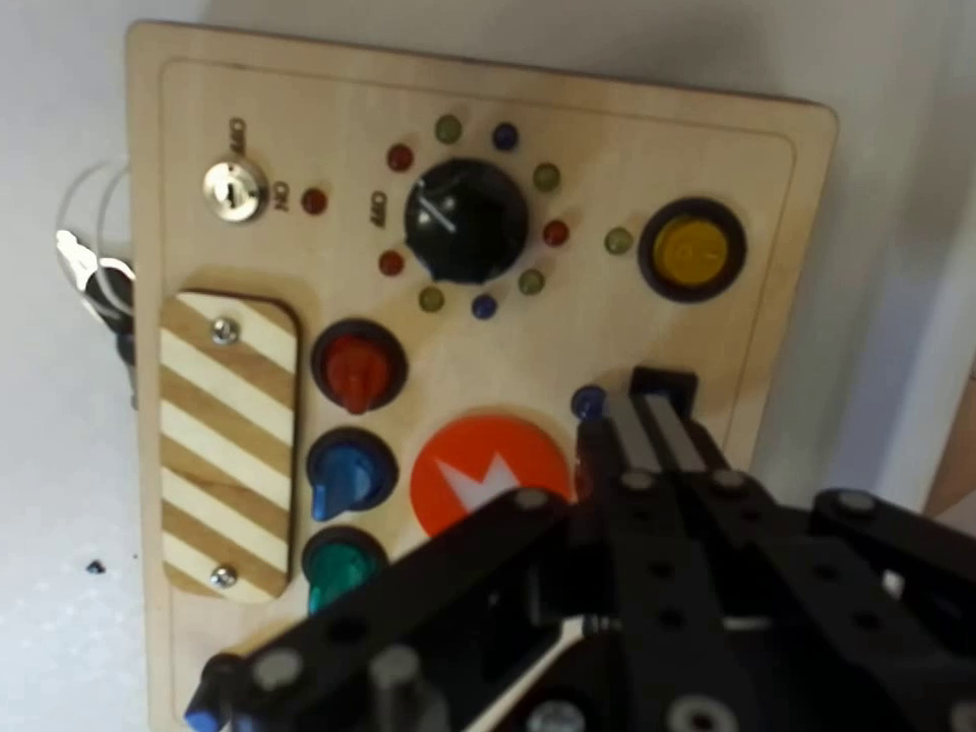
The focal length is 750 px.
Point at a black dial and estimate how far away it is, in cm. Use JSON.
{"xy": [466, 220], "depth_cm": 15.4}
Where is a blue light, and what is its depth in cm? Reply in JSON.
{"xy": [590, 403], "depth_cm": 17.5}
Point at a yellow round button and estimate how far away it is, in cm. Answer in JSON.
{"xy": [691, 250], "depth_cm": 16.1}
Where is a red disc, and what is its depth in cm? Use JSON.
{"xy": [481, 474], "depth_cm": 18.1}
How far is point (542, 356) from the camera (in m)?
0.17
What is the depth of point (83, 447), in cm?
22.1
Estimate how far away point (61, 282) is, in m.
0.20
